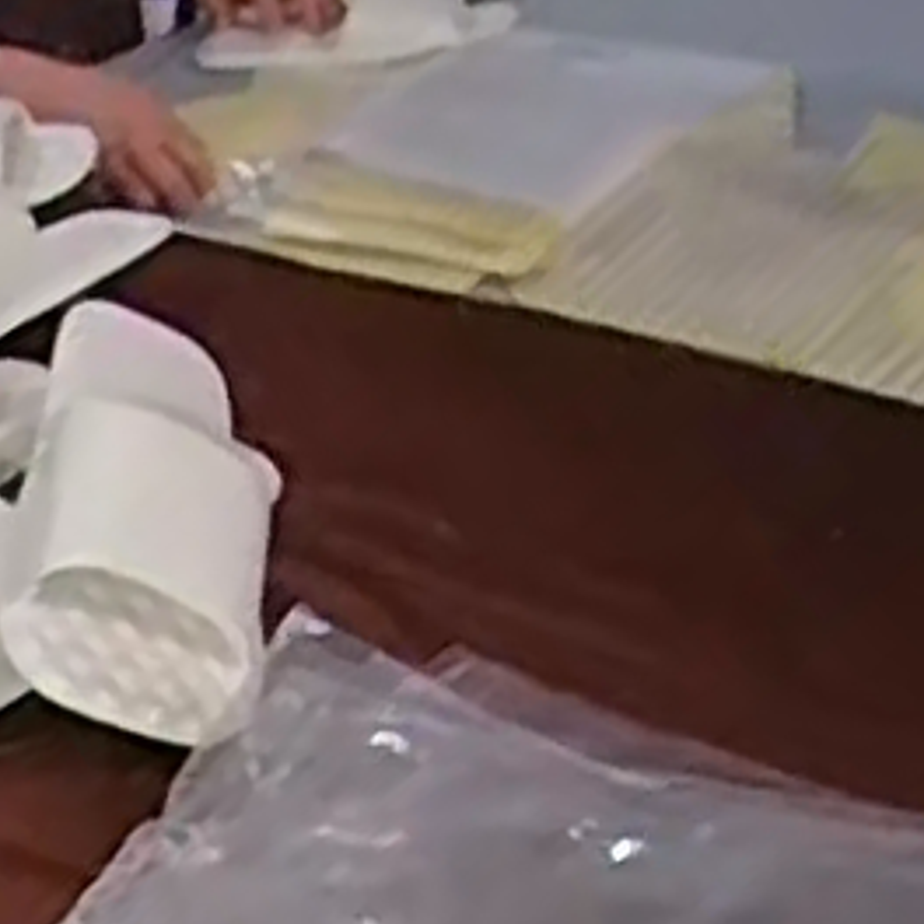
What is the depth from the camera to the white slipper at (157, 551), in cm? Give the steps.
Opposite edges: (180, 333), (116, 729)
Physical size across the line of sight ≈ 15.2 cm
Size in the image = √((180 - 116)² + (729 - 333)²) = 401 px
Focal length ≈ 2100 px
Distance = focal length · physical size / size in the image = 2100 · 15.2 / 401 = 79.6 cm
